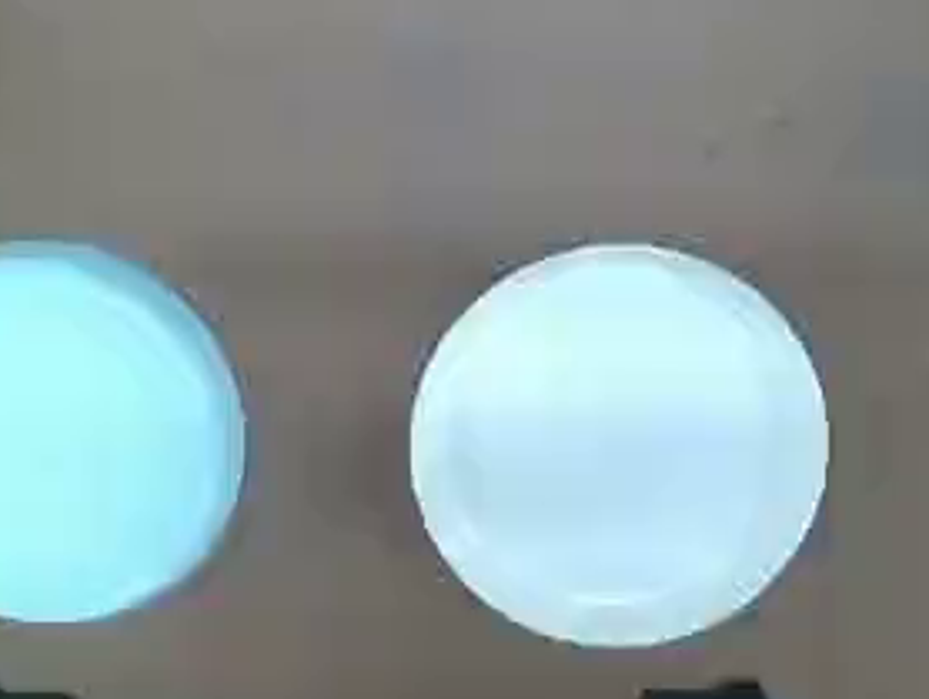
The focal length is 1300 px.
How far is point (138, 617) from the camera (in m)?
0.614
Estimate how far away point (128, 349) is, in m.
0.564
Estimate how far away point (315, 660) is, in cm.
61.5
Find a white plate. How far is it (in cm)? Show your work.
Pixel: (619, 436)
Endpoints: (412, 444), (827, 444)
Size in the image = 827 − 412 = 415 px
Physical size ≈ 18.5 cm
Distance from the camera = focal length × physical size / size in the image = 1300 × 18.5 / 415 = 58.0 cm
